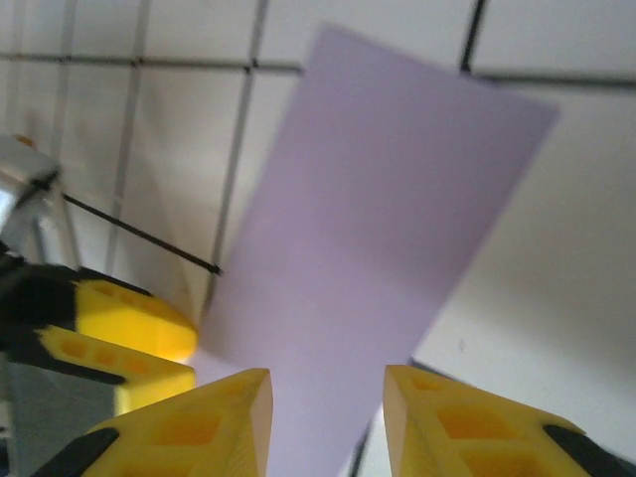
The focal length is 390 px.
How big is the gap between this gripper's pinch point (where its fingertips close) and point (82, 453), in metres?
0.051

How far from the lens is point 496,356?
125 mm

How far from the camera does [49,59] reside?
310 mm

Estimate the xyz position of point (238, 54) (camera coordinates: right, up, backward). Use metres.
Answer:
(-0.038, 0.091, -0.189)

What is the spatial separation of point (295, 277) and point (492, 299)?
8.0 centimetres

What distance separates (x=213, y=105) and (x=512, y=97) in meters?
0.141

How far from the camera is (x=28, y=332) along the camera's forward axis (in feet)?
0.482

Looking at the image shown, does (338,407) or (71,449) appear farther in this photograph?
(338,407)

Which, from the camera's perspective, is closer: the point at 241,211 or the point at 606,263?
the point at 606,263

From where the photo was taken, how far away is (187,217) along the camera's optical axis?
213 millimetres

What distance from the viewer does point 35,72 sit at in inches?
12.82

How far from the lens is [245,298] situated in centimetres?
18.8

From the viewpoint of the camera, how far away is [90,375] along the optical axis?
0.141m

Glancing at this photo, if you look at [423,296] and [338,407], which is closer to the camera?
[423,296]

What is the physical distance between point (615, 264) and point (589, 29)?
6.7 centimetres

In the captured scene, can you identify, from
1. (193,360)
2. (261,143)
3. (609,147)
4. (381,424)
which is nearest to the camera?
(609,147)

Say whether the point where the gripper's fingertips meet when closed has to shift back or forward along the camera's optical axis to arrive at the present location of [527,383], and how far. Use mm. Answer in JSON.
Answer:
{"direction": "forward", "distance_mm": 27}

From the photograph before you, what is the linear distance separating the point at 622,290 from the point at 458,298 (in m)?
0.044

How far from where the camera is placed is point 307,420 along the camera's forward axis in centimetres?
16.8

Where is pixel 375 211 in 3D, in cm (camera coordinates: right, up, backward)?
(2.2, 1.2, -14.9)

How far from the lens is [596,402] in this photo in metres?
0.110

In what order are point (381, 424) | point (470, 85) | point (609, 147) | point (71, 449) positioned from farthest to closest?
point (381, 424) → point (470, 85) → point (609, 147) → point (71, 449)

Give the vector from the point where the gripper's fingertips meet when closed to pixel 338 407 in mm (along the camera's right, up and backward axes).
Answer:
(6, -33, -66)

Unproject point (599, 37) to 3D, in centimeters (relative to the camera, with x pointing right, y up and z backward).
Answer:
(7.9, 5.7, -10.9)

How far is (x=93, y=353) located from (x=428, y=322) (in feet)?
0.421

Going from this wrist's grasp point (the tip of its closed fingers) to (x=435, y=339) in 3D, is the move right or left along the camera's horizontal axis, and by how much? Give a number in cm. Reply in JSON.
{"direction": "right", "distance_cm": 3.9}

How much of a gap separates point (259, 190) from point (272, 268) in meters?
0.037
